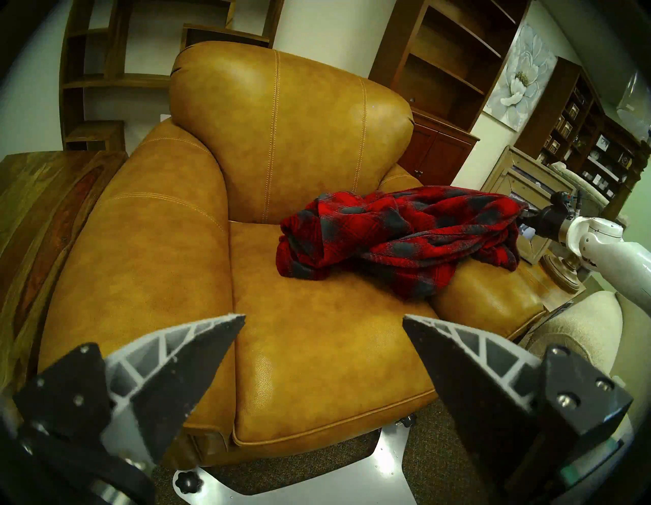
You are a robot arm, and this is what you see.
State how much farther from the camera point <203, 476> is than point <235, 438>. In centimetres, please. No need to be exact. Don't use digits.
twenty-one centimetres
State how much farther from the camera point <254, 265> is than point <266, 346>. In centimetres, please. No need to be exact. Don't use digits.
twelve centimetres
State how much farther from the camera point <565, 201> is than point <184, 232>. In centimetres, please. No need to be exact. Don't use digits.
eight centimetres
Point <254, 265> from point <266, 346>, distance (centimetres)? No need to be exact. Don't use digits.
nineteen centimetres
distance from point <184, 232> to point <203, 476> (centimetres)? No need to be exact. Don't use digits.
sixty-seven centimetres
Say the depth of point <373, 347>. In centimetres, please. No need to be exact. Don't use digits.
fifty centimetres
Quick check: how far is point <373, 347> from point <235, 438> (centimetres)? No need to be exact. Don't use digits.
thirty centimetres
